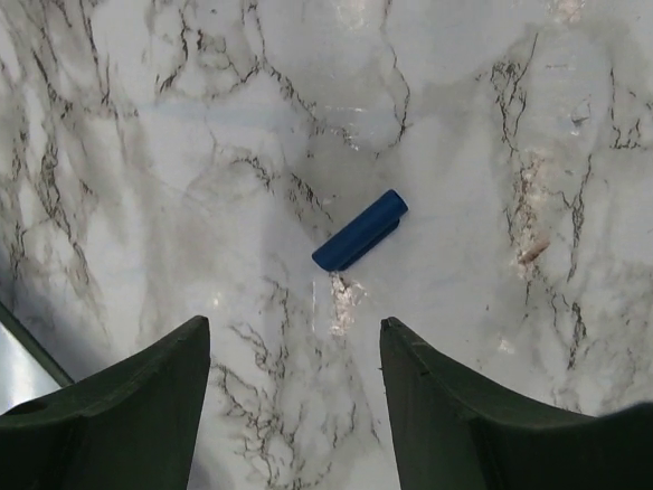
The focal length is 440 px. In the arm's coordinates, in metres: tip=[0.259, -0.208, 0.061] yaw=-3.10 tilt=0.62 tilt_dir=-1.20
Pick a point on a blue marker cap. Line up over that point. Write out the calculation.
Blue marker cap: at (368, 229)
Going straight down, the gripper lands at: (324, 285)
Gap right in the picture ≈ 0.020 m
Gap up in the picture ≈ 0.027 m
Picture right, in the arm's axes = (cos(yaw), sin(yaw)) = (cos(-3.10), sin(-3.10)) = (-0.999, -0.042)
Picture up, in the arm's axes = (-sin(yaw), cos(yaw)) = (0.042, -0.999)
Move = gap right * picture right + gap up * picture up = 0.020 * (-0.999, -0.042) + 0.027 * (0.042, -0.999) = (-0.019, -0.028) m
Target = tip + move = (0.259, -0.208) + (-0.019, -0.028) = (0.240, -0.236) m
Distance to move = sqrt((-0.019)^2 + (-0.028)^2) = 0.034 m
Lined up before moving (within 0.02 m)? 0.034 >= 0.02, so no
